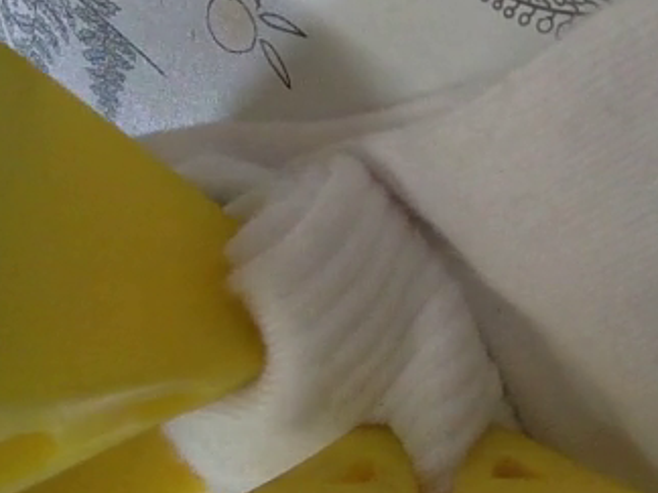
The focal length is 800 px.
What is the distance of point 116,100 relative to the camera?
0.124 m

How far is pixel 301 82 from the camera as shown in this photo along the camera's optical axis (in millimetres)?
102

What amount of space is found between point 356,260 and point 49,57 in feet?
0.230

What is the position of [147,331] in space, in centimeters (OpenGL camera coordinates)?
(-1.6, -0.8, -7.6)

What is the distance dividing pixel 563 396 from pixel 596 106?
35mm

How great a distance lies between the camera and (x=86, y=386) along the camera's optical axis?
0.069 m

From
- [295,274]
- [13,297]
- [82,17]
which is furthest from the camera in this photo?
[82,17]

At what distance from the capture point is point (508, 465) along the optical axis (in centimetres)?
8.2

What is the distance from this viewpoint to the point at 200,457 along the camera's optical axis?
4.02 inches

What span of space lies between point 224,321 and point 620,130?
0.045 m

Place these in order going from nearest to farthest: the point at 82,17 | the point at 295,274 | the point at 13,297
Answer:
the point at 13,297
the point at 295,274
the point at 82,17

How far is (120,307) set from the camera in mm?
74

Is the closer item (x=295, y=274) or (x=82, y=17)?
(x=295, y=274)

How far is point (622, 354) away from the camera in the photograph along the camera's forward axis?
83mm

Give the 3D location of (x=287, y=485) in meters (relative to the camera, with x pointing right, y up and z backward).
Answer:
(-0.004, -0.023, -0.080)

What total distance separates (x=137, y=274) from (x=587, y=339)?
0.154ft

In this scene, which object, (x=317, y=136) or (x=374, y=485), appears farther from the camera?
(x=317, y=136)

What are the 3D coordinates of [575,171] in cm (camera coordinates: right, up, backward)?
(2.5, 0.8, -7.8)

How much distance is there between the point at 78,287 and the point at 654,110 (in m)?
0.054

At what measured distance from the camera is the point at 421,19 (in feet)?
0.287

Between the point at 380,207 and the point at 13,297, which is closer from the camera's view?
the point at 13,297

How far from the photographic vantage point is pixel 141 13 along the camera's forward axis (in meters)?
0.113

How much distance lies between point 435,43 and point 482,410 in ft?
0.139
